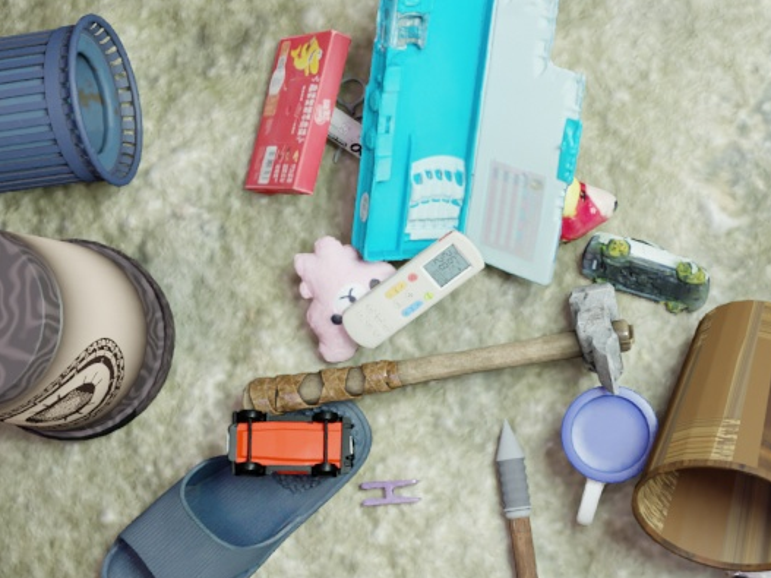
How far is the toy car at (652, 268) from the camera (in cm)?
107.8
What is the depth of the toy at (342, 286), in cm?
110.2
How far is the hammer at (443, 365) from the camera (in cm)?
106.6
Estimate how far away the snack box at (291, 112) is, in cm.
111.0
